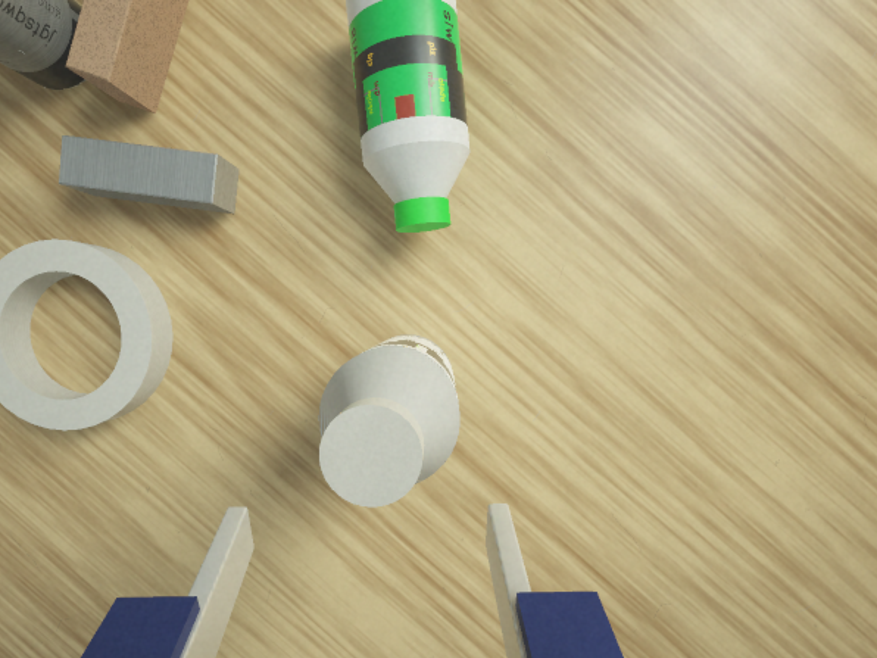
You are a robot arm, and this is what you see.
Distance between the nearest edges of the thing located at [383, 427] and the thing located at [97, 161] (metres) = 0.119
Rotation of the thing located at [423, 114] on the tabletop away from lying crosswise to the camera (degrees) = 84
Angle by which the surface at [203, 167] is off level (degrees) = 0
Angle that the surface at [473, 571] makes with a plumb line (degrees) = 90
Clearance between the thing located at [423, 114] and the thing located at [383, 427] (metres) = 0.058
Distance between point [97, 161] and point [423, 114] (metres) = 0.183
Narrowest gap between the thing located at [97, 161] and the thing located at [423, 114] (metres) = 0.079
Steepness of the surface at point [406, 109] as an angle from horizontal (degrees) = 3
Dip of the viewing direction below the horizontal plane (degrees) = 88
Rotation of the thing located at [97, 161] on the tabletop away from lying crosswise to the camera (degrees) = 8
